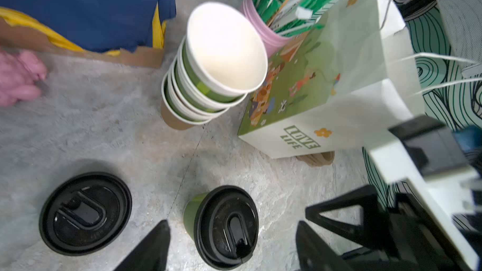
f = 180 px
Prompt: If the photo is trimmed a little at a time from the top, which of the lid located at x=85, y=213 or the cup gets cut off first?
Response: the cup

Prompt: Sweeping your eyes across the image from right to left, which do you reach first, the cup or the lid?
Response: the cup

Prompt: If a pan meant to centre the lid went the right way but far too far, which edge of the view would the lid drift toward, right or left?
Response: right

